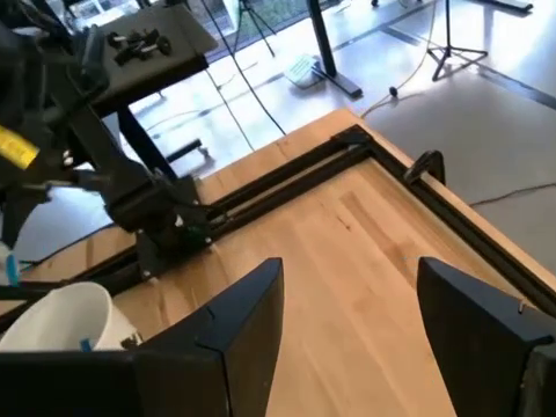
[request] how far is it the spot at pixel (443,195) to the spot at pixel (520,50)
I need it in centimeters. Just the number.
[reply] 225.3
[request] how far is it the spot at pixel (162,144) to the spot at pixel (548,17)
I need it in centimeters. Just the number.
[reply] 273.0
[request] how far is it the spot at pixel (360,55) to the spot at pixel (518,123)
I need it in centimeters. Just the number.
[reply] 135.8
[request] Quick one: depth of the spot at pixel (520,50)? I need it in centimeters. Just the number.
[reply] 213.5
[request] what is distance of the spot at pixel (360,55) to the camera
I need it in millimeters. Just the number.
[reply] 2741
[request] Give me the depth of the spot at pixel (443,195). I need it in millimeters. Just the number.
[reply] 521
